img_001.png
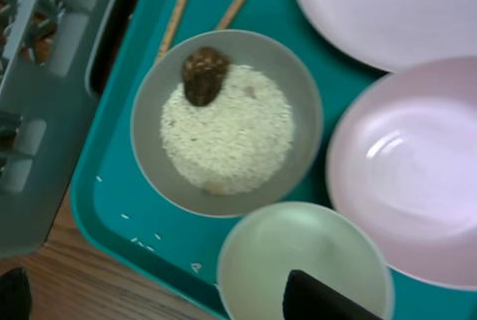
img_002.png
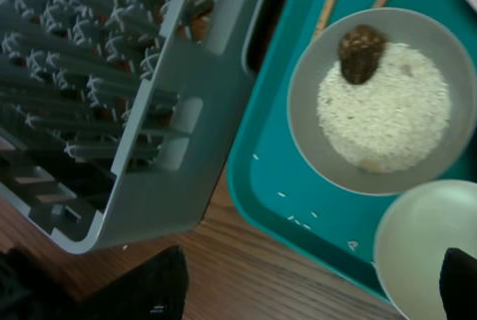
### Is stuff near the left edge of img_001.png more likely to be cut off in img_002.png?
No.

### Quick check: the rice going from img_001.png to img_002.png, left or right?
Right.

